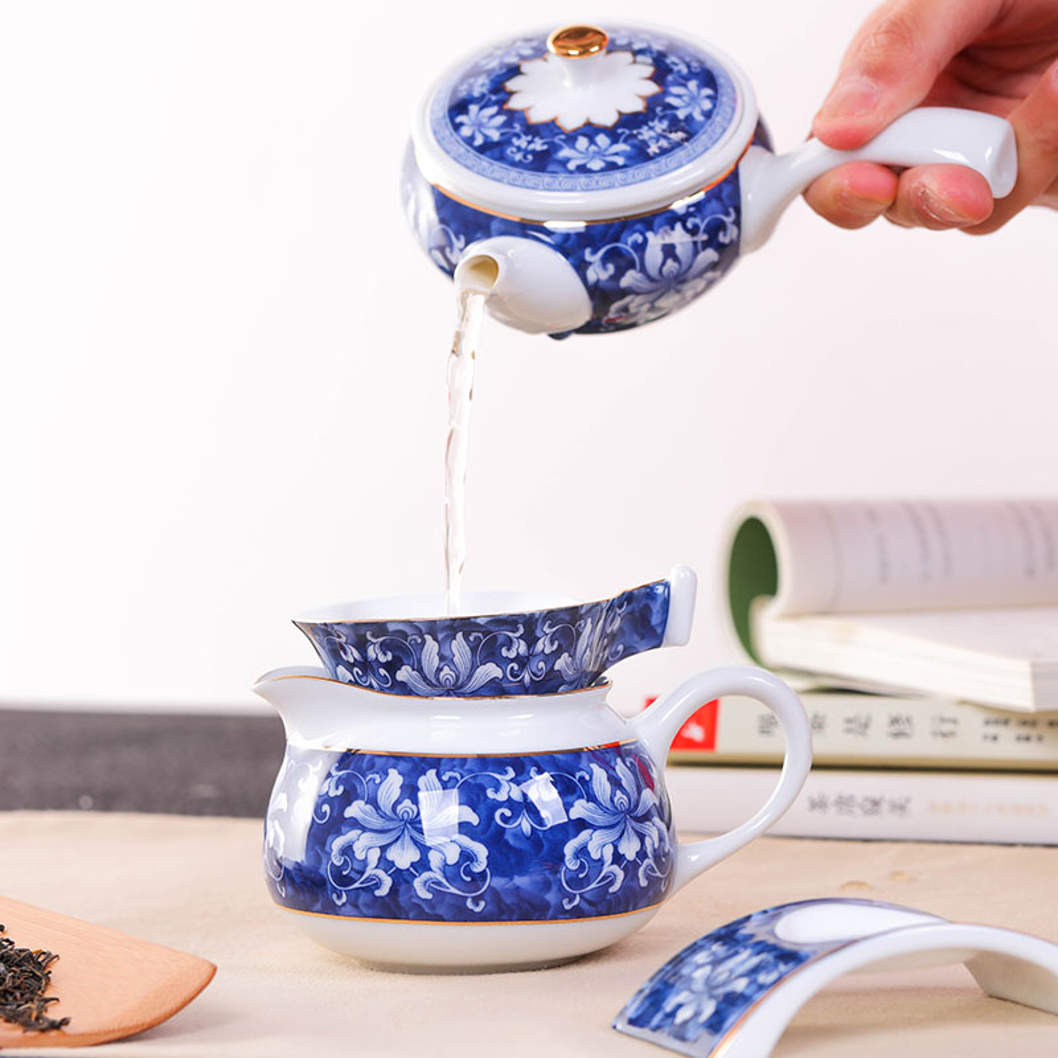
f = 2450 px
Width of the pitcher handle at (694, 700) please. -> around 4.0 cm
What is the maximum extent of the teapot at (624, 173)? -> around 14.8 cm
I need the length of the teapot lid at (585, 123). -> around 8.2 cm
